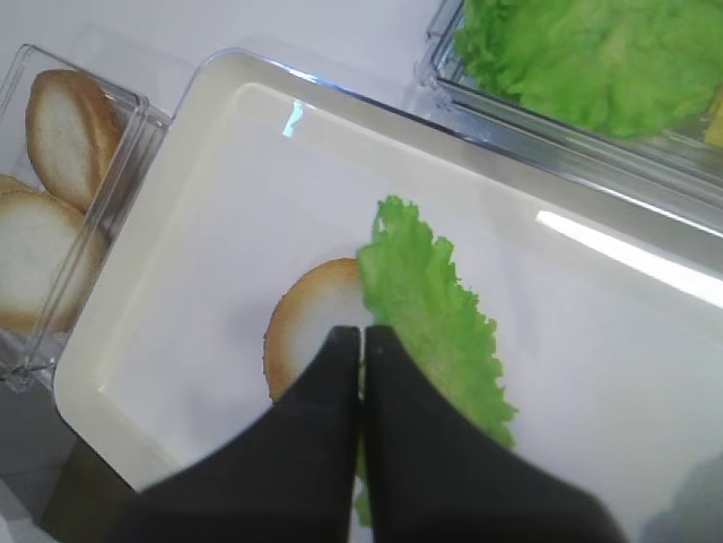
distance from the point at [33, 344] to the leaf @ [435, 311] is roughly 28.8 cm
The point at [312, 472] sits 6.2 cm from the camera.
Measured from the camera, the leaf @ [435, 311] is 15.7 cm away.
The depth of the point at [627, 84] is 22.8 cm.
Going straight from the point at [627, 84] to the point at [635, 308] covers 9.5 cm.
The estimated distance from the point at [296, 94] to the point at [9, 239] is 20.5 cm.
